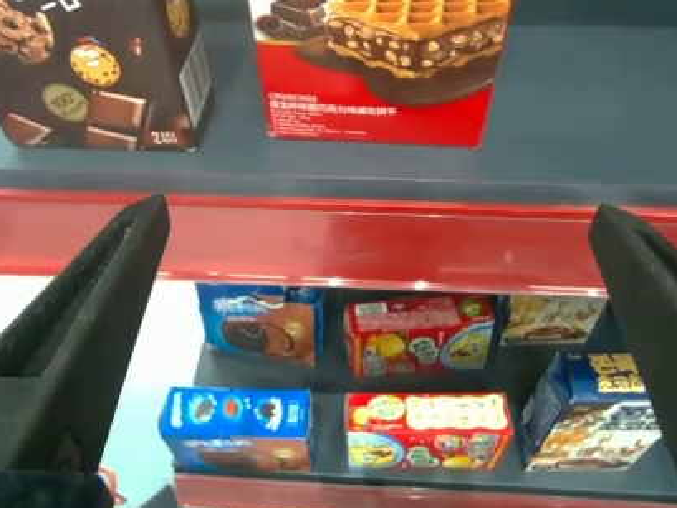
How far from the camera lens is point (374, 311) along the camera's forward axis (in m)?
0.52

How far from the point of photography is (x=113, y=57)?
20.0cm

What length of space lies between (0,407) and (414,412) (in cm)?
42.6

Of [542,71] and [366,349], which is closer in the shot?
[542,71]

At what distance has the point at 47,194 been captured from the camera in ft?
0.72

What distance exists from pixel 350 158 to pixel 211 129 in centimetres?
6.6

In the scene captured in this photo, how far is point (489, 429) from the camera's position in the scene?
45.8 cm

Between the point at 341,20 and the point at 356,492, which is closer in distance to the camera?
the point at 341,20

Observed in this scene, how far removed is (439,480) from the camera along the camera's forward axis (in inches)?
19.53

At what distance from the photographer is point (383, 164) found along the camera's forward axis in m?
0.22

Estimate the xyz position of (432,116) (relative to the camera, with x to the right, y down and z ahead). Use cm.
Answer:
(3.7, -5.4, 21.4)

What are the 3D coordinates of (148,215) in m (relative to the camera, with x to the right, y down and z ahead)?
(-0.039, -0.008, 0.112)

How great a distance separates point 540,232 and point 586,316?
1.283 ft

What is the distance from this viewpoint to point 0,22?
0.621 feet

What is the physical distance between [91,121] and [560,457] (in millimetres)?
459

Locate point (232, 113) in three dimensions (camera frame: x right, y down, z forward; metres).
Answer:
(-0.048, -0.064, 0.246)

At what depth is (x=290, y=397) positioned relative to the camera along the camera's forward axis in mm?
475

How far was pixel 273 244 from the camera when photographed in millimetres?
222

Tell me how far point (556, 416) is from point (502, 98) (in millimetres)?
285

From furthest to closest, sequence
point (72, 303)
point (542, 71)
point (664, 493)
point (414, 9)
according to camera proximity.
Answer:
1. point (664, 493)
2. point (542, 71)
3. point (414, 9)
4. point (72, 303)

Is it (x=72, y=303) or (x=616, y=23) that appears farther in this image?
(x=616, y=23)

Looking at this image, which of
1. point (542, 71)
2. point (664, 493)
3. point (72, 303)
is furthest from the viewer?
point (664, 493)

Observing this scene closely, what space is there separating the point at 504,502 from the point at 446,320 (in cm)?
17.4
